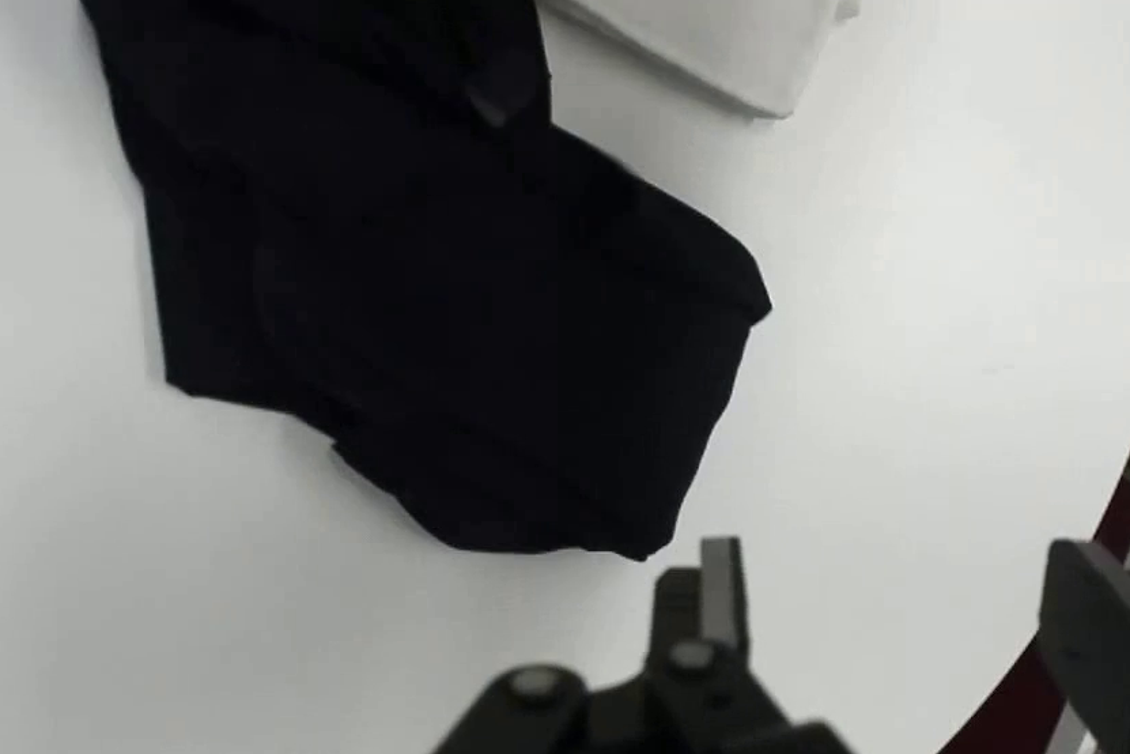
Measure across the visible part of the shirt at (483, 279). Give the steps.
Actual size: about 28.6 cm
Edge pixels: (154, 279), (762, 279)
Apparent size = 762 - 154 = 608 px
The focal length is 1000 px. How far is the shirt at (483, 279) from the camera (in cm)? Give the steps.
Depth = focal length * actual size / apparent size = 1000 * 28.6 / 608 = 47.0 cm
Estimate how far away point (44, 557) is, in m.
0.462
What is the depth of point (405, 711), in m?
0.538
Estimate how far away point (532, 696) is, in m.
0.115
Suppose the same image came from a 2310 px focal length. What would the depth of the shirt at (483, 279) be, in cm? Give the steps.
Depth = focal length * actual size / apparent size = 2310 * 28.6 / 608 = 108.7 cm
